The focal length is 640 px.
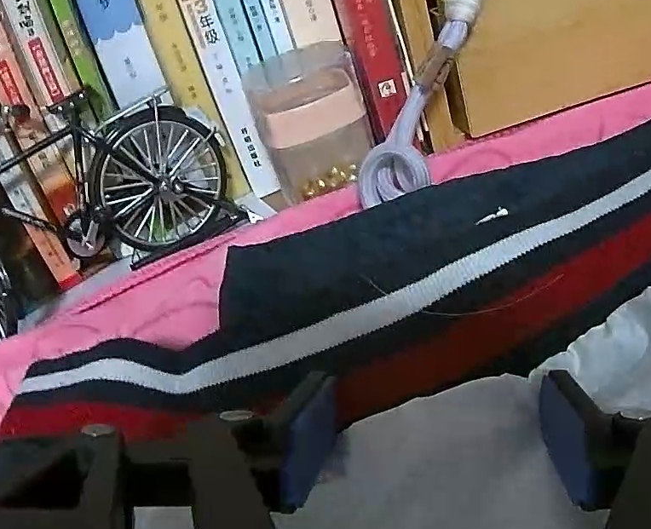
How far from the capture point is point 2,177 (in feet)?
0.90

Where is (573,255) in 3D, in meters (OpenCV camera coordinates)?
(0.068, -0.002, 0.168)

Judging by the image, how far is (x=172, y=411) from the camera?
15.7 centimetres

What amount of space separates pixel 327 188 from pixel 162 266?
81mm

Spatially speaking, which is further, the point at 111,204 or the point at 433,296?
the point at 111,204

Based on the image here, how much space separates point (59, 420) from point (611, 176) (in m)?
0.18

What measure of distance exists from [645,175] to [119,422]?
17.1 centimetres

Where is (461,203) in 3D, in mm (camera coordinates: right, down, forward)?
(43, -20, 202)

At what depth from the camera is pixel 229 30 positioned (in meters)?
0.28

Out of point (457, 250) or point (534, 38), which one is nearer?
point (457, 250)

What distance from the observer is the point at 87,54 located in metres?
0.28

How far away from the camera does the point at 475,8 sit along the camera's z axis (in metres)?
0.23

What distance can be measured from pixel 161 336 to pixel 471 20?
0.17 m

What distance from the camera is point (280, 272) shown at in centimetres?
19.4

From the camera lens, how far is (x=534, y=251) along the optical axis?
0.17 meters

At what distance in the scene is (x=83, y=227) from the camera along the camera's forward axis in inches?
11.48

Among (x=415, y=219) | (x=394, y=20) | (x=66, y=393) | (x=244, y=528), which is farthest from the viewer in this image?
(x=394, y=20)

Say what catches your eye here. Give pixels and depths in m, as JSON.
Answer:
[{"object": "model bicycle", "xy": [107, 191], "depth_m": 0.289}, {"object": "jar", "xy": [312, 131], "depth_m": 0.265}]
